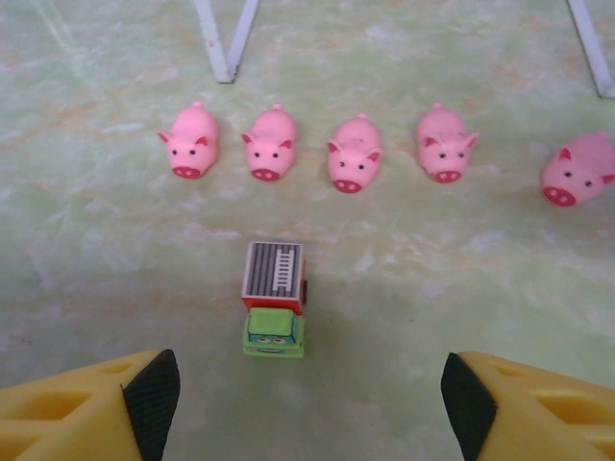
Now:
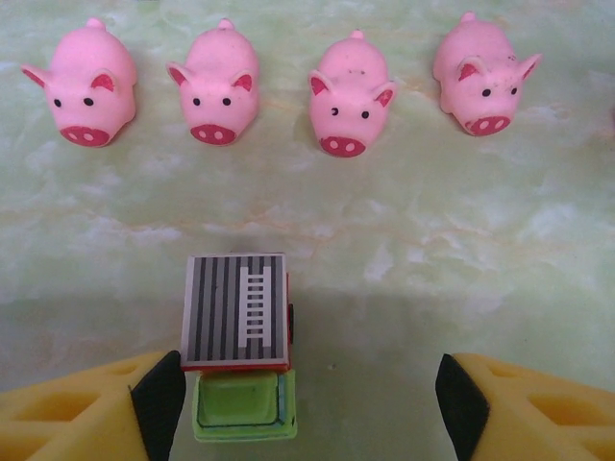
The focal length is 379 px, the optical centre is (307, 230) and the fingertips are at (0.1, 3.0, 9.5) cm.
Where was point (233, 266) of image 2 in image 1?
[273, 248]
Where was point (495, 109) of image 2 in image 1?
[449, 166]
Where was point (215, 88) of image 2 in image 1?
[269, 147]
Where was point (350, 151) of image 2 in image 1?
[352, 189]
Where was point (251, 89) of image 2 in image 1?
[291, 148]
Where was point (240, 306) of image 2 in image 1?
[275, 269]
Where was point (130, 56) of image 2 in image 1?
[216, 123]
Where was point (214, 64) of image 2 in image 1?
[269, 132]
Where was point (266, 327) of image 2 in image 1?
[288, 281]
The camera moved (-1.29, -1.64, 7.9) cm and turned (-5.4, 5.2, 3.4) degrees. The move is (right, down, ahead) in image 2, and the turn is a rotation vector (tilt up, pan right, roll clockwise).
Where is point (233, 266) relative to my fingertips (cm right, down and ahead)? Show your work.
Same point in image 1: (273, 248)
Lens distortion: small
With the camera's turn undone = (273, 248) rotated by (5.4, -5.2, -3.4) degrees = (238, 215)
Disparity in y = 215 - 266 = -51 px
Pixels from centre = 215 - 230 = -15 px
Depth = (focal length * move down - pixels from centre * move ahead) / disparity = (379 * (-1.64) - (-15) * 7.9) / (-51) = (-621.56 - (-118.5)) / (-51) = -503.06 / (-51) = 9.9 cm
Right of the camera = (x - centre x) * depth / focal length = (233 - 307) * 9.9 / 379 = -1.9 cm
Down from the camera = (y - centre y) * depth / focal length = (266 - 230) * 9.9 / 379 = 0.9 cm
Offset = (right, down, depth) - fingertips = (-1.9, 0.9, 9.9) - (0.1, 3.0, 9.5) = (-2.0, -2.1, 0.4) cm
Would the fingertips close on that exact spot? maybe
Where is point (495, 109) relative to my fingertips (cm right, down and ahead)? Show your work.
Same point in image 1: (449, 166)
Lens distortion: small
With the camera's turn undone = (449, 166) rotated by (5.4, -5.2, -3.4) degrees = (409, 124)
Disparity in x = 409 - 495 = -86 px
Pixels from centre = 409 - 307 = 102 px
Depth = (focal length * move right - pixels from centre * move ahead) / disparity = (379 * (-1.29) - 102 * 7.9) / (-86) = (-488.91 - 805.8) / (-86) = -1294.71 / (-86) = 15.1 cm
Right of the camera = (x - centre x) * depth / focal length = (495 - 307) * 15.1 / 379 = 7.5 cm
Down from the camera = (y - centre y) * depth / focal length = (109 - 230) * 15.1 / 379 = -4.8 cm
Offset = (right, down, depth) - fingertips = (7.5, -4.8, 15.1) - (0.1, 3.0, 9.5) = (7.4, -7.8, 5.6) cm
Would the fingertips close on that exact spot? no
